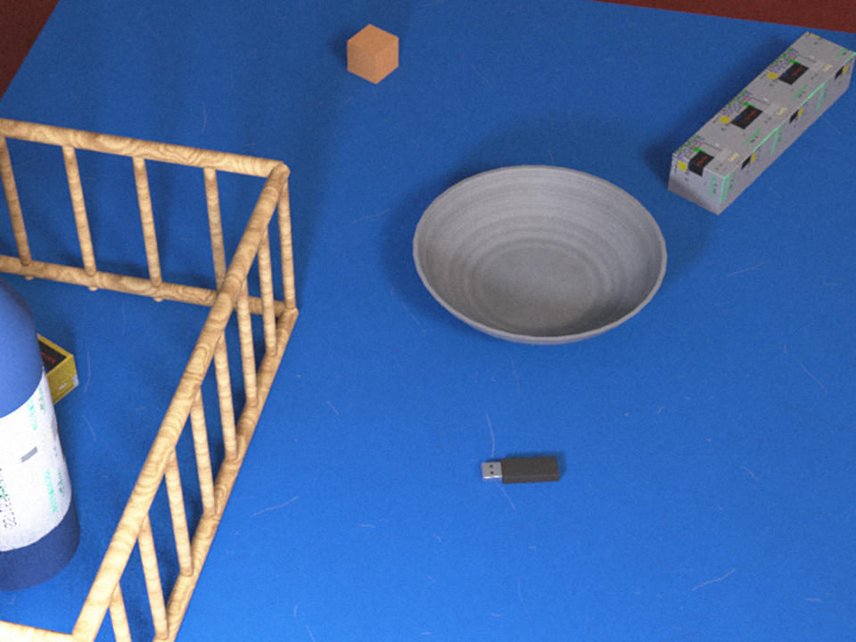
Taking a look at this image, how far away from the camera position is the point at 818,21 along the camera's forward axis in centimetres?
243.3

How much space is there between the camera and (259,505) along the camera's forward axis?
1.070m

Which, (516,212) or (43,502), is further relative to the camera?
(516,212)

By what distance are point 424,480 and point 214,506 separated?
135 millimetres

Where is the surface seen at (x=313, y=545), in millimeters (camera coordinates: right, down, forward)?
(-70, 137, 1049)

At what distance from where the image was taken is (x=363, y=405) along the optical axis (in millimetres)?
1128

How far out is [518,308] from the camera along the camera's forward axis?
118.5 cm

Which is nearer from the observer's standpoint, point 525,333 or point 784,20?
point 525,333

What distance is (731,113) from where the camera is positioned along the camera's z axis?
1.284m

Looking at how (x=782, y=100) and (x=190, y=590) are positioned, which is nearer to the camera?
(x=190, y=590)

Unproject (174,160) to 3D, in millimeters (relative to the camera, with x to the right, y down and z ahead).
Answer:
(-161, -102, 1091)

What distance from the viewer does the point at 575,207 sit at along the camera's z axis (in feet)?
4.048

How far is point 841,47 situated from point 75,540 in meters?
0.706

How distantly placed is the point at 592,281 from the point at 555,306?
0.120ft

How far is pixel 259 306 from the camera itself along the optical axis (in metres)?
1.173

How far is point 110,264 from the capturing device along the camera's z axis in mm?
1217

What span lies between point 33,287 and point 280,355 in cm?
19.2
